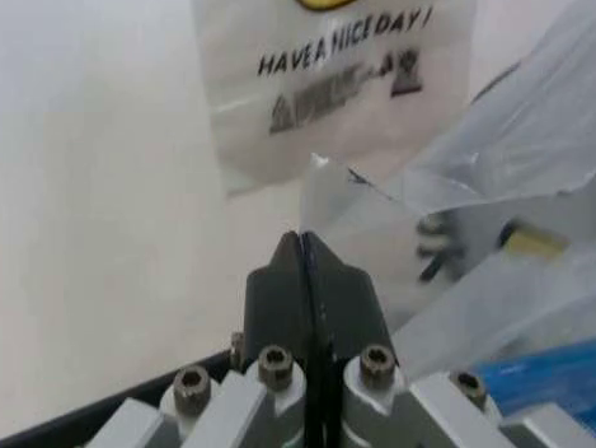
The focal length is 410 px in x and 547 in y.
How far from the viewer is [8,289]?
1.507 ft

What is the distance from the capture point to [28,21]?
37.2 centimetres

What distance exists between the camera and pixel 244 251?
0.539 metres

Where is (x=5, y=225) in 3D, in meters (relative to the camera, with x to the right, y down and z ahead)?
(-0.324, 0.001, 0.432)

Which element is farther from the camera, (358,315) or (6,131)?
(6,131)

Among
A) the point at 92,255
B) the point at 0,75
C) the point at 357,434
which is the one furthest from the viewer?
the point at 92,255

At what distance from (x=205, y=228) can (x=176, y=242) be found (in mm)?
38

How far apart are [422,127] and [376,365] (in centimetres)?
49.4

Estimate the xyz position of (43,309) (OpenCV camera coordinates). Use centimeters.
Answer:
(-31.4, 7.9, 48.2)

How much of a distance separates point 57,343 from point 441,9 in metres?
0.550

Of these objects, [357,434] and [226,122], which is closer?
[357,434]

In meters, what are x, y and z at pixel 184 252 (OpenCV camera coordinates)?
(-0.143, 0.027, 0.512)

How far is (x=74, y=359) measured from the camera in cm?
52.1

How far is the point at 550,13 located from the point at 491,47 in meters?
0.080

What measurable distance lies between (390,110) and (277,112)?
0.478 ft

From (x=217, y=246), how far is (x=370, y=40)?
10.07 inches

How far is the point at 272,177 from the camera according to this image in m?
0.506

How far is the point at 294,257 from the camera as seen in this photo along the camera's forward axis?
12.5 cm

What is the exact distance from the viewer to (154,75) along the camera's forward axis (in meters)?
0.424

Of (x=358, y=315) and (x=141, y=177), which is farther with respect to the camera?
(x=141, y=177)

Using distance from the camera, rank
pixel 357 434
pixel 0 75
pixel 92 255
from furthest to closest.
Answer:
pixel 92 255 → pixel 0 75 → pixel 357 434

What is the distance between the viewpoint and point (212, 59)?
43.3 centimetres

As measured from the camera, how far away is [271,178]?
1.665 feet
